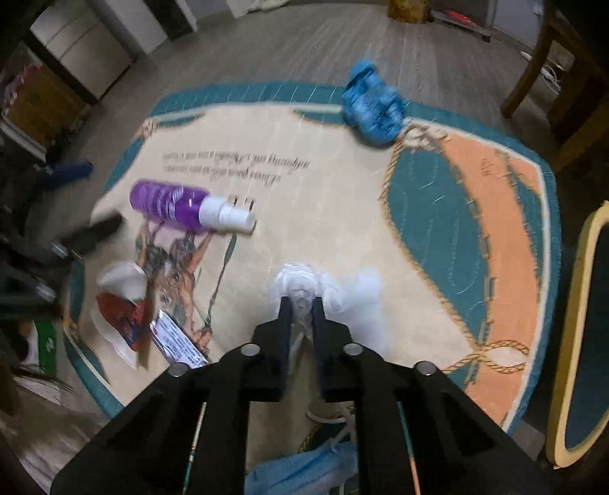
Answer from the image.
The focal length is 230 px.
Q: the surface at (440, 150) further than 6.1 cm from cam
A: Yes.
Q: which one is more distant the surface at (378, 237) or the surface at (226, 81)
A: surface at (226, 81)
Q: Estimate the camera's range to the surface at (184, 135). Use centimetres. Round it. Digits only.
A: 21
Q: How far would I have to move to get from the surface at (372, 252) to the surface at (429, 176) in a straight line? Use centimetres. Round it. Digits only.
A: 7
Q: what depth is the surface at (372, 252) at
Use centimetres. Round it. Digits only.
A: 14
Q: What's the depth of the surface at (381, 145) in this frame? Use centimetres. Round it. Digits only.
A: 16
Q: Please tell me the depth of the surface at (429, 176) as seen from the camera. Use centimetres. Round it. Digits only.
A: 14
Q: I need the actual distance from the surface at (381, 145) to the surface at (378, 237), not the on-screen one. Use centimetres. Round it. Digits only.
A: 7
